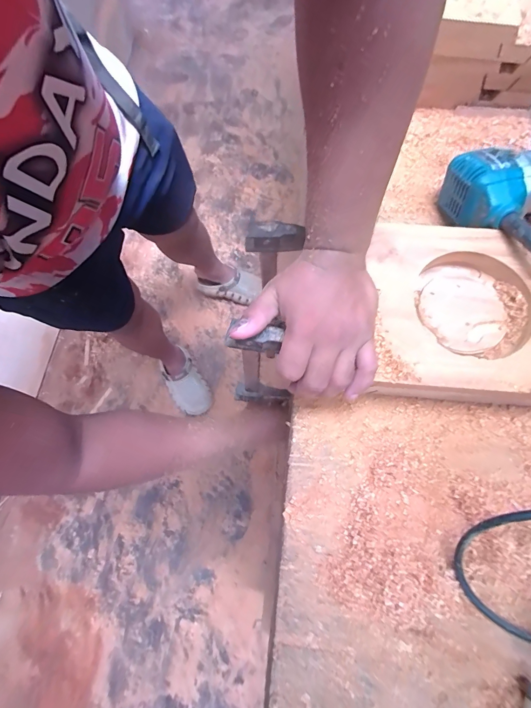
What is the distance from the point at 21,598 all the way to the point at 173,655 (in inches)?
19.37

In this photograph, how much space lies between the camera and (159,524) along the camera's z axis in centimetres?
109.2

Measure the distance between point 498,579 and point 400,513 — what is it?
9.6cm

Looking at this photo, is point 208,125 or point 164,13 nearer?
point 208,125

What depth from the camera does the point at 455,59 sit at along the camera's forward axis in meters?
0.40

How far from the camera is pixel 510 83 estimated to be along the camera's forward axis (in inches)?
16.56

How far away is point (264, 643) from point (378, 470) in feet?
3.25

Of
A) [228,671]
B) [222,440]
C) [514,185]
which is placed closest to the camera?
[514,185]

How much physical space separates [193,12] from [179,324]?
69.66 inches

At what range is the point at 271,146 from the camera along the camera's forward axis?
1.54 meters

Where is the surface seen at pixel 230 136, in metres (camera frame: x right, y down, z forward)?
(-0.161, -0.997, 1.552)

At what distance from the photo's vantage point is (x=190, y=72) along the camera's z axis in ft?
5.51

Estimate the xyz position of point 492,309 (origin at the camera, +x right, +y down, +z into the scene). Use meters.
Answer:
(0.229, -0.045, 0.341)

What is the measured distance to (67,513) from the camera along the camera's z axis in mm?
1103

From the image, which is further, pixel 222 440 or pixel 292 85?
pixel 292 85

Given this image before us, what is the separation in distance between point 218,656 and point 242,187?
65.90 inches

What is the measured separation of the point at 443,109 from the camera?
1.503ft

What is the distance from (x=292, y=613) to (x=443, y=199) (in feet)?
1.50

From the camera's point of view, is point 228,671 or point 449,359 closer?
point 449,359

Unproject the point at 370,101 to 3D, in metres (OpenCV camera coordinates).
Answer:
(0.064, -0.155, 0.207)

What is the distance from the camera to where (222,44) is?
1.72 metres

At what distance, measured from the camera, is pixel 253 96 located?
5.323 feet

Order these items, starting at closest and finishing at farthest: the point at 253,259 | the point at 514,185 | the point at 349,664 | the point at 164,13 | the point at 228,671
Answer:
the point at 349,664
the point at 514,185
the point at 228,671
the point at 253,259
the point at 164,13
